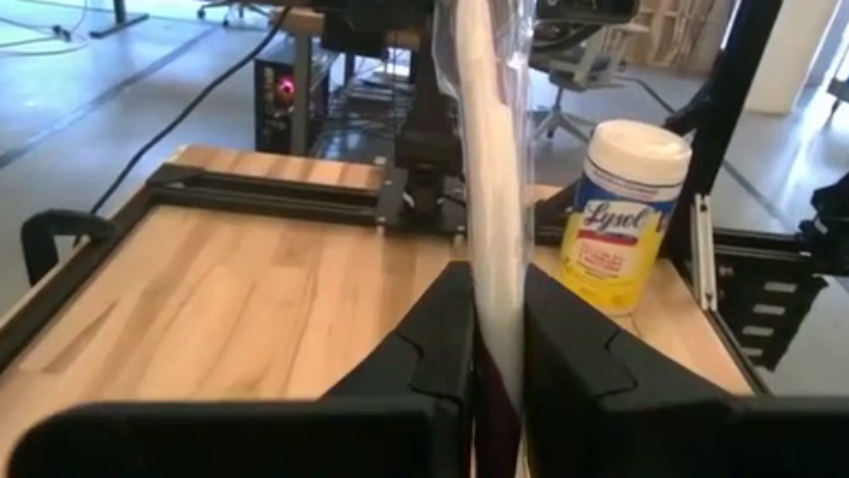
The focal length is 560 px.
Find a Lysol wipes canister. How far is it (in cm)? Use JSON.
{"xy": [638, 155], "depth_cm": 57.7}
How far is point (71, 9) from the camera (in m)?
4.669
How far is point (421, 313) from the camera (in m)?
0.081
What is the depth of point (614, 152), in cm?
59.0
